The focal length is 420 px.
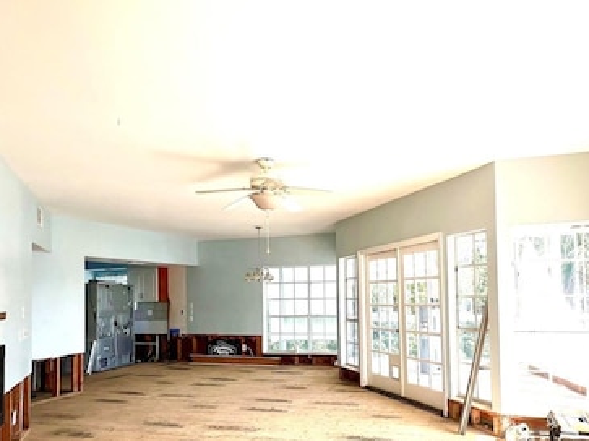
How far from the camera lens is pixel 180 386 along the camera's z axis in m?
6.90

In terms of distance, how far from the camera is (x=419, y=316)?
503 cm

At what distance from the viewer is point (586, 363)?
11.2 feet

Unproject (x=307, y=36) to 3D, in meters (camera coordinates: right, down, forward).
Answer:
(0.09, -0.84, 2.15)

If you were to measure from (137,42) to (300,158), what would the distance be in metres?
1.88

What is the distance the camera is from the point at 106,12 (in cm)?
207

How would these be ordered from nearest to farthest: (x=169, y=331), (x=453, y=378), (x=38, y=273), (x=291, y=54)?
(x=291, y=54) < (x=453, y=378) < (x=38, y=273) < (x=169, y=331)

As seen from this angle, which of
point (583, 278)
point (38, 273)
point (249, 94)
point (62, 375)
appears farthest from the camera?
point (62, 375)

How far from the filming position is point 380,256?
602cm

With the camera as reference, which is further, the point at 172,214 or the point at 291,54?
the point at 172,214

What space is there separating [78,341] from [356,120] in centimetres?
579

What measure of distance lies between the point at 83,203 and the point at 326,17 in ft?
16.2

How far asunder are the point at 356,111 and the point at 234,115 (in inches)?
32.4

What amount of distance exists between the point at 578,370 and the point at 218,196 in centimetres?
447

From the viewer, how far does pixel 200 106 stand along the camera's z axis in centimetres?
295

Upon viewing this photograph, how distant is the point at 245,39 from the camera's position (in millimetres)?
2210

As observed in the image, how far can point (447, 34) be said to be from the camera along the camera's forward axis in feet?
6.76

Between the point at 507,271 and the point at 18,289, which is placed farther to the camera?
the point at 18,289

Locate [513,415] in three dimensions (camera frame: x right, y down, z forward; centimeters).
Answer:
(211, 187, 351)

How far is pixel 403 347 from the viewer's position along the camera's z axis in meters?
5.29

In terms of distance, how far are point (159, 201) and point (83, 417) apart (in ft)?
9.16

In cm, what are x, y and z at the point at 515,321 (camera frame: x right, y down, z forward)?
(216, 98, 368)

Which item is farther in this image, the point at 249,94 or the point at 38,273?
the point at 38,273
